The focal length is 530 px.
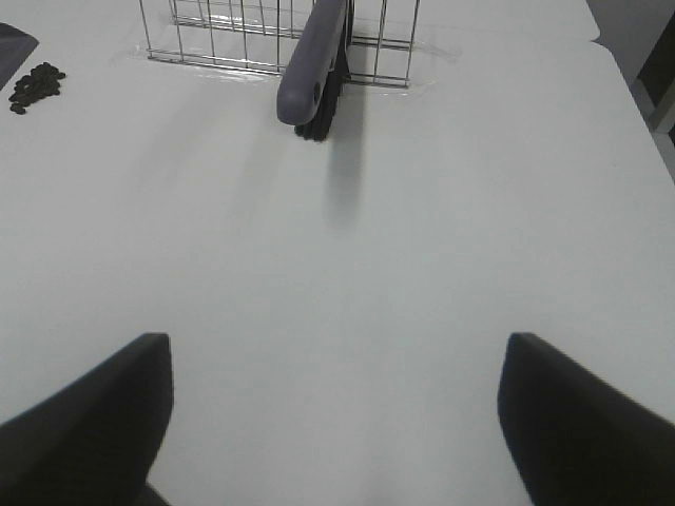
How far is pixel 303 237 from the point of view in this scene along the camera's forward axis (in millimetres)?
436

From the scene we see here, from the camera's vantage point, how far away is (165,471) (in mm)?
315

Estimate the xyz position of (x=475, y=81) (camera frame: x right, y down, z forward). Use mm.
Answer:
(155, -173, 598)

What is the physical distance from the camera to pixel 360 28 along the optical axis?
0.658 meters

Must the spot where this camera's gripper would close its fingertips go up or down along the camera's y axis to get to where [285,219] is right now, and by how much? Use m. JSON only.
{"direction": "up", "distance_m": 0.044}

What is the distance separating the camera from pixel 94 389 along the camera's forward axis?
0.090m

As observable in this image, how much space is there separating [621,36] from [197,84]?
903mm

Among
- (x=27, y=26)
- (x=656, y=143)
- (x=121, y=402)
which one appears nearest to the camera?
(x=121, y=402)

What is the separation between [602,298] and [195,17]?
0.549 m

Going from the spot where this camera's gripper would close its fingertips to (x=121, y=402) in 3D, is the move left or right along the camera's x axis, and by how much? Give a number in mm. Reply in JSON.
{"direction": "left", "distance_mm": 38}

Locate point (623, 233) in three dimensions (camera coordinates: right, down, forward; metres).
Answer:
(0.247, -0.001, 0.460)

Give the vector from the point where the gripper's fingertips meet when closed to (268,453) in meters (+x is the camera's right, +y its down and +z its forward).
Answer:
(-0.043, 0.103, 0.204)

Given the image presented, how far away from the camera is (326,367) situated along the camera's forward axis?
0.363 meters

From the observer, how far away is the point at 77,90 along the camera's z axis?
54.4 cm

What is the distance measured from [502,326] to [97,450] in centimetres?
34.8

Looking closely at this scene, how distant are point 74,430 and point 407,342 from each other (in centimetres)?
31.7

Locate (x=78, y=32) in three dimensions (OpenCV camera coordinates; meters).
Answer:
(-0.297, -0.233, 0.611)

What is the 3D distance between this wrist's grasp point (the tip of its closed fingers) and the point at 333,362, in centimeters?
25.2

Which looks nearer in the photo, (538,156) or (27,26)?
(538,156)

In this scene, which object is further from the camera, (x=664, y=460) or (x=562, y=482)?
(x=562, y=482)

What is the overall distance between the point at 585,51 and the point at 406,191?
34.6 centimetres

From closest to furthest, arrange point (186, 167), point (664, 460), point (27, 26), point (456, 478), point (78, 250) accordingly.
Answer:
point (664, 460)
point (456, 478)
point (78, 250)
point (186, 167)
point (27, 26)

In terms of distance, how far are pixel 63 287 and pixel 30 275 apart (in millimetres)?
29

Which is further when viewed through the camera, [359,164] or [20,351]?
[359,164]

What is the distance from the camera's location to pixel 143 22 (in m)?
0.632

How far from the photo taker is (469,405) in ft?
1.150

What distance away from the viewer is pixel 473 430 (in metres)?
0.340
